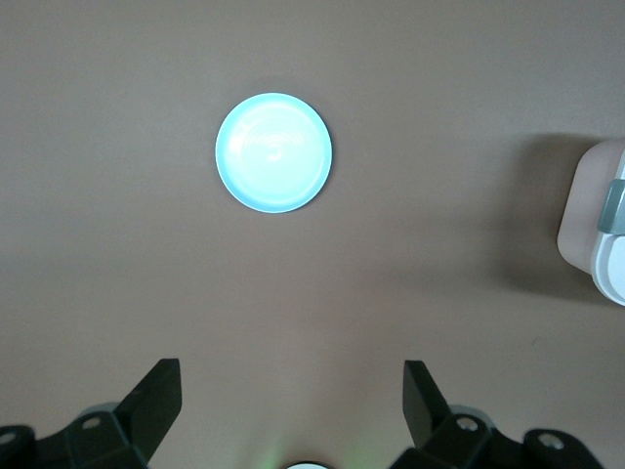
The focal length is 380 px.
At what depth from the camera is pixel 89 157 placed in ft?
2.087

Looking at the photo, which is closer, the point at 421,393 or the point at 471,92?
the point at 421,393

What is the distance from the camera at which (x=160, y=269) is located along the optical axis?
0.664m

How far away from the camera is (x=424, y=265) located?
2.072 ft

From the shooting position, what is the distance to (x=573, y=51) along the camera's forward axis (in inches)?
21.92

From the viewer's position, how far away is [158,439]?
0.130 metres

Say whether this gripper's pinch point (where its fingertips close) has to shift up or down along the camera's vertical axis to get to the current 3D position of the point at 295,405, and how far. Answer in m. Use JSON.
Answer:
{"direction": "down", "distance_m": 0.246}

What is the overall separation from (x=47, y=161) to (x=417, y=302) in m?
0.677

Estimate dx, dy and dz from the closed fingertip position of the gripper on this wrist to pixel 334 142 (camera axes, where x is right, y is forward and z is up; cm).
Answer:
(4.0, 44.0, 21.6)

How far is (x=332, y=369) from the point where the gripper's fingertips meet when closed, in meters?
0.543

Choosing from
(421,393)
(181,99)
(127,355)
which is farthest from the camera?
(127,355)

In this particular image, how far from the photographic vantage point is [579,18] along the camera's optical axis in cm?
54.9

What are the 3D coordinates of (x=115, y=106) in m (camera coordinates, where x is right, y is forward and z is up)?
(-0.329, 0.617, 0.218)

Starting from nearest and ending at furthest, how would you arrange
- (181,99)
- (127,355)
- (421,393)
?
1. (421,393)
2. (181,99)
3. (127,355)

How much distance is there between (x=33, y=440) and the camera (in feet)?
0.334

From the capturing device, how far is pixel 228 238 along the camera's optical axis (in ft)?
2.120

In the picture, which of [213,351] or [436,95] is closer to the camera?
[436,95]

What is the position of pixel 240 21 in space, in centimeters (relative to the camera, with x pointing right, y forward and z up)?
(-11.6, 58.0, 33.6)

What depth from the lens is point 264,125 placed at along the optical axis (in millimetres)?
596

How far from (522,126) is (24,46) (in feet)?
2.637

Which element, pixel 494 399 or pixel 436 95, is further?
pixel 494 399

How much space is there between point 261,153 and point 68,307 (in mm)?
459

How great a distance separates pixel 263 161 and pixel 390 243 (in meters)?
0.247

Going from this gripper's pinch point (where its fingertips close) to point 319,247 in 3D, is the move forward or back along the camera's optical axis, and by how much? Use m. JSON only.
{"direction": "forward", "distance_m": 0.474}

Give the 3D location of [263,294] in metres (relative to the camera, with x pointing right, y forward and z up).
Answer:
(-0.091, 0.660, -0.097)

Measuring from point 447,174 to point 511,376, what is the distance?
14.67 inches

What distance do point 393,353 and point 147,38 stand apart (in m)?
0.659
